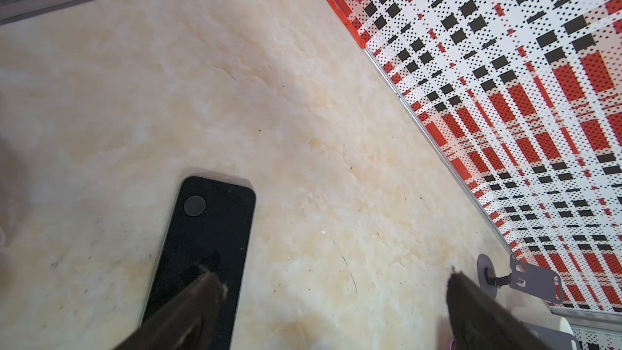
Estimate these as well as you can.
**Robot self-check: advance 30 centimeters in gripper direction; still short of the textured black phone at (208, 231)? Return a boolean.**
false

**Which way to the textured black phone at (208, 231) from the tool tip, left or right?**
left

